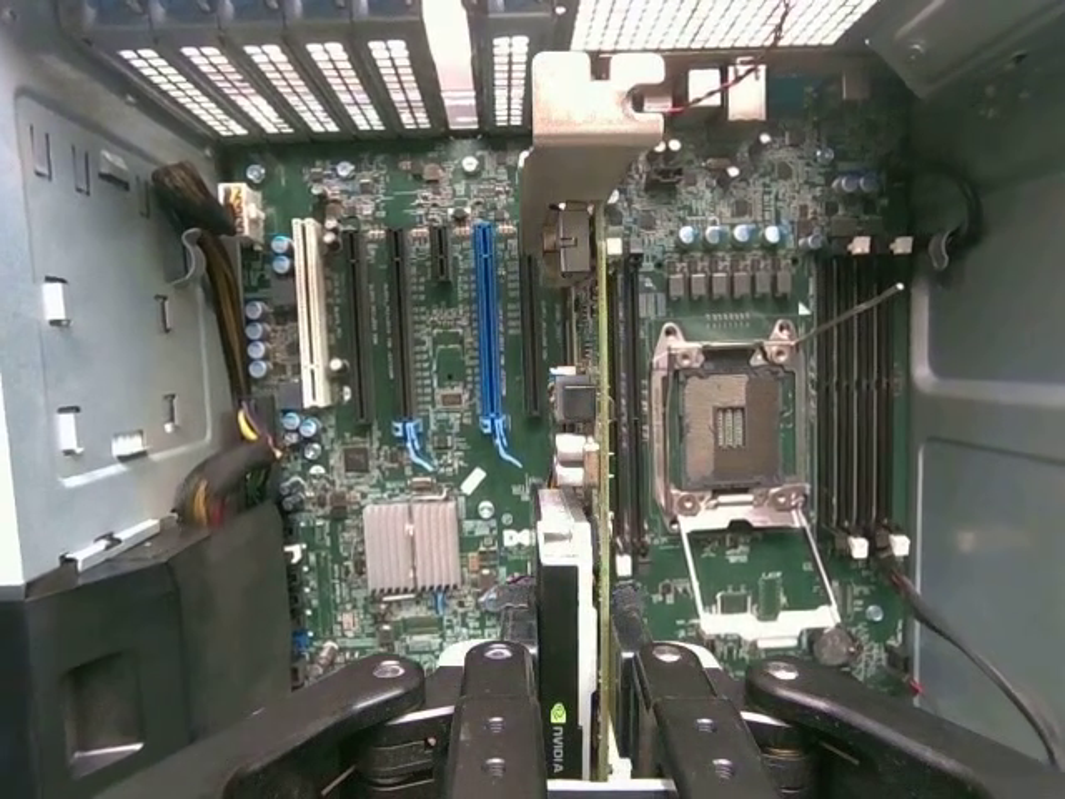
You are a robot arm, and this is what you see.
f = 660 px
Sorting detections by x descending, would the CPU socket come after or before an object sitting exactly at the image centre?

before

Which half of the photo could be discarded by mistake without losing the CPU socket, left or right?

left

